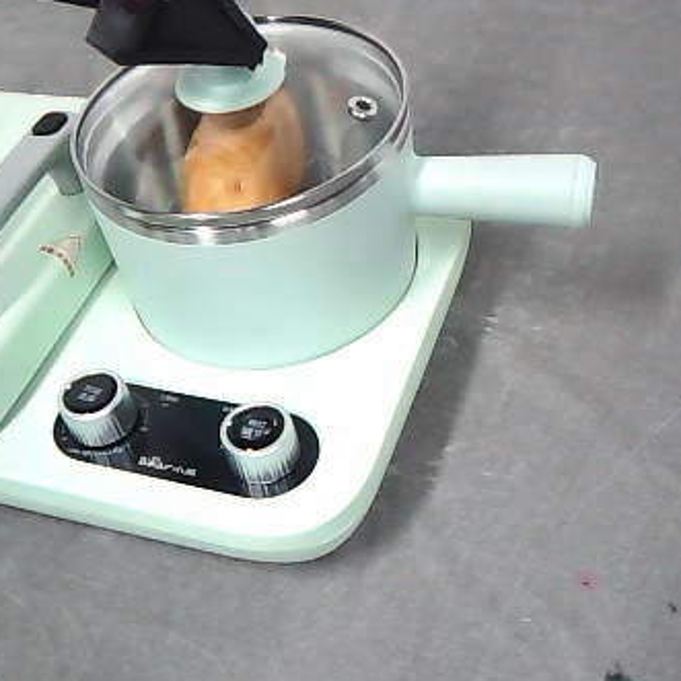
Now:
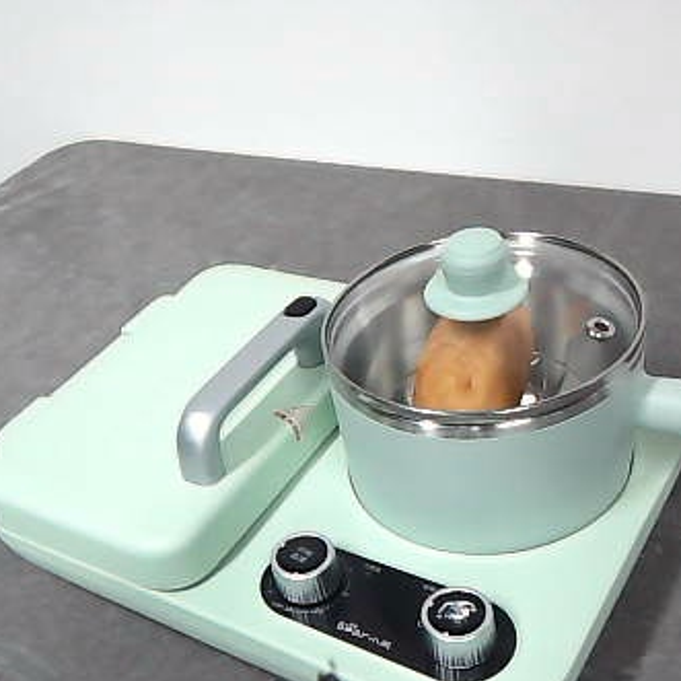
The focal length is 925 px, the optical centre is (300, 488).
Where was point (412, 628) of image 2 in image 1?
[214, 451]
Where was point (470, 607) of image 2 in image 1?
[269, 421]
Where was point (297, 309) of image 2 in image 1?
[46, 127]
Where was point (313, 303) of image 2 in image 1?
[63, 118]
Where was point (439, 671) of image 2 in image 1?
[246, 489]
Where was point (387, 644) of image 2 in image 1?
[192, 472]
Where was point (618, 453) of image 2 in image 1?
[399, 244]
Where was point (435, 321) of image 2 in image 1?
[194, 122]
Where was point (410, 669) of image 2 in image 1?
[217, 492]
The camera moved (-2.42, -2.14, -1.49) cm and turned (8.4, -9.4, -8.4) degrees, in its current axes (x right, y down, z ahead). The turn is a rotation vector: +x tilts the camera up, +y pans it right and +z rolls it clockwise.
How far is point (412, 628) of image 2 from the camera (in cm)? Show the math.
In image 1: (214, 451)
Lens distortion: small
With the camera's turn undone = (214, 451) rotated by (-8.4, 9.4, 8.4) degrees = (362, 586)
Parallax in x = 362 - 412 = -50 px
Pixels from centre = 362 - 300 = 62 px
Depth = (focal length * move right - pixels from centre * move ahead) / parallax = (925 * (-2.42) - 62 * (-1.49)) / (-50) = (-2238.5 - (-92.38)) / (-50) = -2146.12 / (-50) = 42.9 cm
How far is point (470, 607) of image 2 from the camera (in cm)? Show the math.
In image 1: (269, 421)
Lens distortion: small
With the camera's turn undone = (269, 421) rotated by (-8.4, 9.4, 8.4) degrees = (421, 564)
Parallax in x = 421 - 470 = -49 px
Pixels from centre = 421 - 300 = 121 px
Depth = (focal length * move right - pixels from centre * move ahead) / parallax = (925 * (-2.42) - 121 * (-1.49)) / (-49) = (-2238.5 - (-180.29)) / (-49) = -2058.21 / (-49) = 42.0 cm
